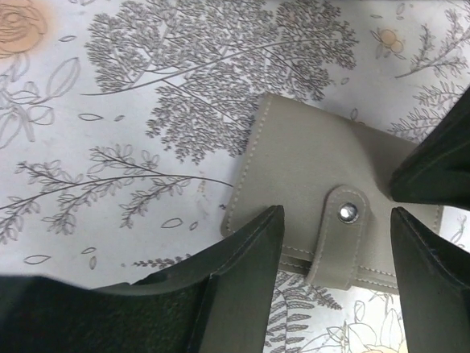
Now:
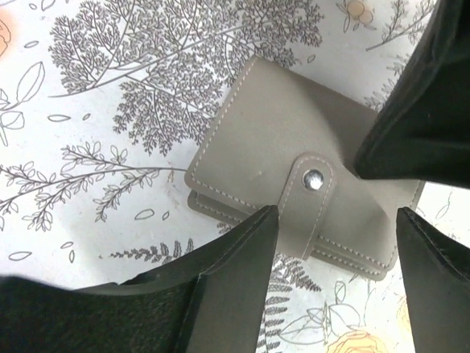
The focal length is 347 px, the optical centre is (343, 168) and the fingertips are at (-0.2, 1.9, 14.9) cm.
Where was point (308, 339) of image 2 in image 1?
out of view
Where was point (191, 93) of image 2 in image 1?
[227, 103]
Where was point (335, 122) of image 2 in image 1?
[369, 146]
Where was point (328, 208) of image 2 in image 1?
[363, 238]
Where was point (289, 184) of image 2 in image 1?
[326, 217]
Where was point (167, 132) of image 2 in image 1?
[201, 141]
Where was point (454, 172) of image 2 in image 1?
out of view
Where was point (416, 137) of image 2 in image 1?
[461, 170]
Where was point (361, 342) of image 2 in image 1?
out of view
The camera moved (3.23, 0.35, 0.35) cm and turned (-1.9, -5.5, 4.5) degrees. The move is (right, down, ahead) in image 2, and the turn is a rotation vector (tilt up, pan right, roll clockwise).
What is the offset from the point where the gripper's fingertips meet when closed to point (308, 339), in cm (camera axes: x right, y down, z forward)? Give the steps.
Match in image 1: out of view, so can't triangulate
Depth ≈ 16.8 cm
Right of the camera = (x - centre x) · depth / focal length = (308 - 343) · 16.8 / 347 = -1.7 cm
Down from the camera = (y - centre y) · depth / focal length = (339 - 168) · 16.8 / 347 = 8.3 cm
Offset = (right, down, depth) - fingertips = (-1.7, 8.3, 16.8) - (-0.2, 1.9, 14.9) = (-1.5, 6.4, 1.9) cm
If I closed now, would that point be between the fingertips? no
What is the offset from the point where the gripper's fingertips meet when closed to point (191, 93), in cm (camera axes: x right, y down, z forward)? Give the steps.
Match in image 1: (227, 103)
Lens distortion: small
Corrected for the turn = (227, 103) rotated by (1.9, 5.5, -4.5) degrees = (257, 101)
Disparity in x = 257 - 191 = 66 px
Pixels from centre = 257 - 343 = -86 px
Depth = (focal length · move right - pixels from centre · move ahead) / disparity = (347 · 3.23 - (-86) · 0.35) / 66 = (1120.81 - (-30.1)) / 66 = 1150.91 / 66 = 17.4 cm
Right of the camera = (x - centre x) · depth / focal length = (191 - 343) · 17.4 / 347 = -7.6 cm
Down from the camera = (y - centre y) · depth / focal length = (93 - 168) · 17.4 / 347 = -3.8 cm
Offset = (right, down, depth) - fingertips = (-7.6, -3.8, 17.4) - (-0.2, 1.9, 14.9) = (-7.4, -5.7, 2.5) cm
If I closed now, would that point be between the fingertips? no
